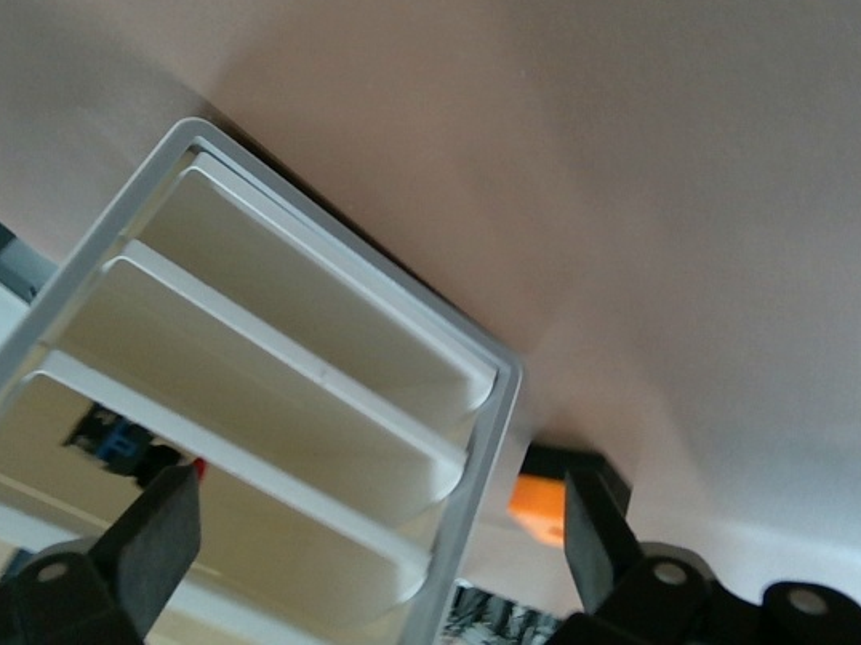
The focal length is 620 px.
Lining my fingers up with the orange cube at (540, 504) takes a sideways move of 11.1 cm to the right.
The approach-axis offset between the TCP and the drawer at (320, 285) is 25.1 cm.
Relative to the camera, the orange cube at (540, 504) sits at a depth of 52.9 cm.
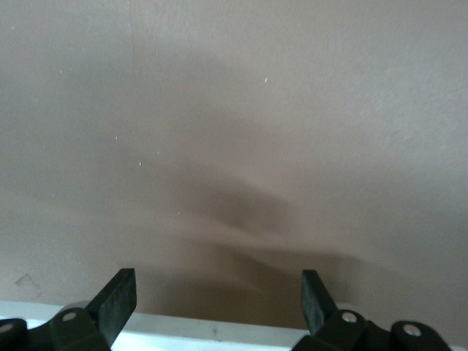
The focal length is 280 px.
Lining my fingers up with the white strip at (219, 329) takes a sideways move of 0.1 cm to the right.
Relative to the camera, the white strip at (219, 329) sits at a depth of 15.6 cm.
